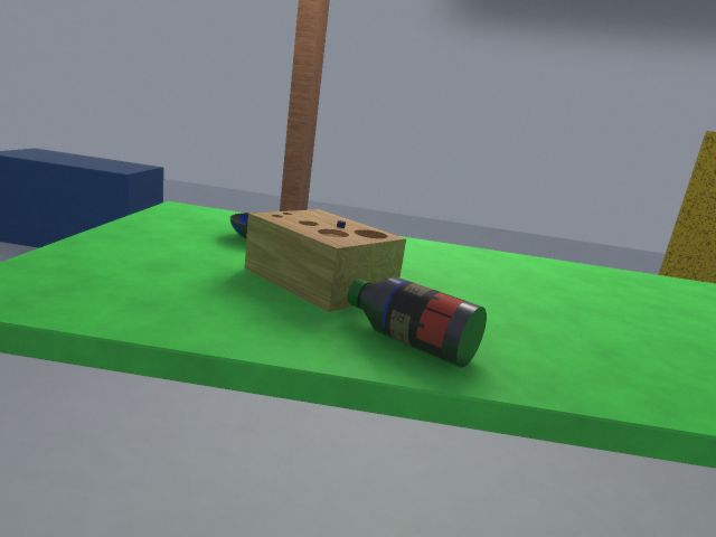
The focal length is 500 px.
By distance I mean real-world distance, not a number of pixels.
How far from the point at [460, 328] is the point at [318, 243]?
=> 19 cm
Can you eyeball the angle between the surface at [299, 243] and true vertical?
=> 0°
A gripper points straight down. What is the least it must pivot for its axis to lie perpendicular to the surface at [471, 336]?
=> 90°
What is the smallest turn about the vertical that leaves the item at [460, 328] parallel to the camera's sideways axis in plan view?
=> 37°
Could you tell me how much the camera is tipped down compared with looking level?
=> 17°
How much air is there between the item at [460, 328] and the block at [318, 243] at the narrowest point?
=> 2 cm
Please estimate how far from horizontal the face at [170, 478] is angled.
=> 0°
